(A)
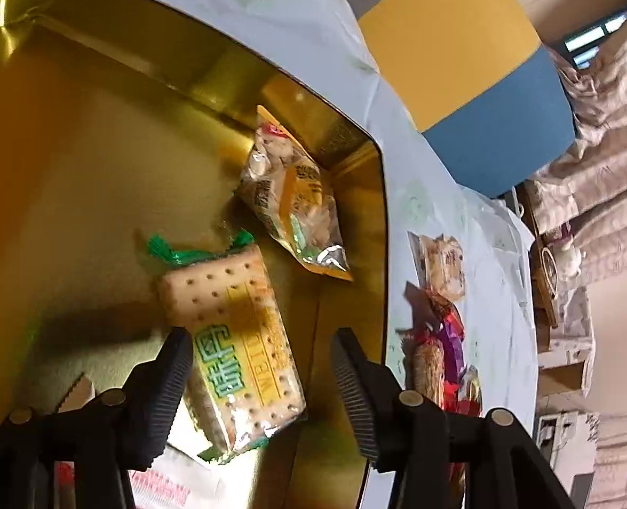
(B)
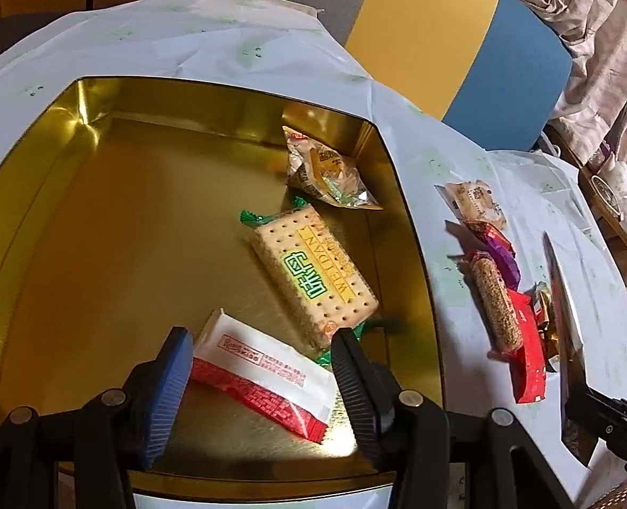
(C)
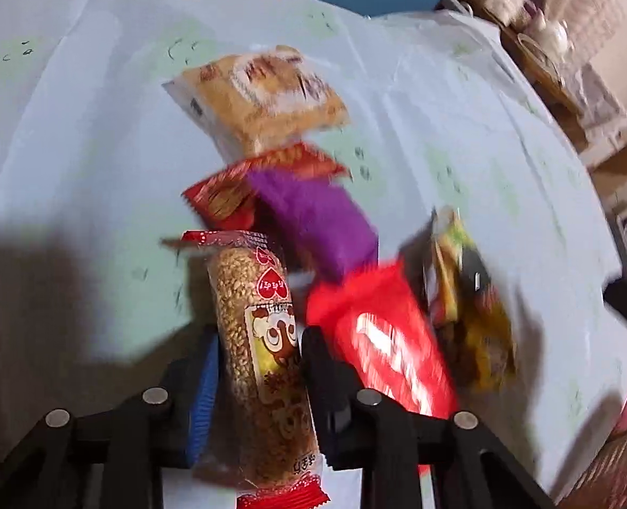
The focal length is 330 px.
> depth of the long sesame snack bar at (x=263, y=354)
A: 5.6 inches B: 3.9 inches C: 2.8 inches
B
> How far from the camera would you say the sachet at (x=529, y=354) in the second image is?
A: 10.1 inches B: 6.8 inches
A
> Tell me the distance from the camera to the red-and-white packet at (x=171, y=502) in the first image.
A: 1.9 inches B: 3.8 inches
B
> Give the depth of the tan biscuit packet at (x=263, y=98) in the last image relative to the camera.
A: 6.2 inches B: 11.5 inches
A
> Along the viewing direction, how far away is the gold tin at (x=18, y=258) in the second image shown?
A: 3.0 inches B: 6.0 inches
B
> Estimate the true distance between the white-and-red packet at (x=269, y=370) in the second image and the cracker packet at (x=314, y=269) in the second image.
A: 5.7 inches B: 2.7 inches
B
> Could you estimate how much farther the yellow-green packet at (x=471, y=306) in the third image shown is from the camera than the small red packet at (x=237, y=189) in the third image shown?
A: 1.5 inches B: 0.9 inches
B
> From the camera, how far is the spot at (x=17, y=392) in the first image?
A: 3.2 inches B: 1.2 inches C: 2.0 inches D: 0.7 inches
A
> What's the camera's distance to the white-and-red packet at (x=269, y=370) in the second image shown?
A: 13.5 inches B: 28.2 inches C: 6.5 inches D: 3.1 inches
C
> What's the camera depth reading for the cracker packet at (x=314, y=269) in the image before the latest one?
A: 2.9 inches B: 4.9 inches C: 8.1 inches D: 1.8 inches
C
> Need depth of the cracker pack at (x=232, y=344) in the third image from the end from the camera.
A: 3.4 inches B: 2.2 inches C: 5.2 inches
C
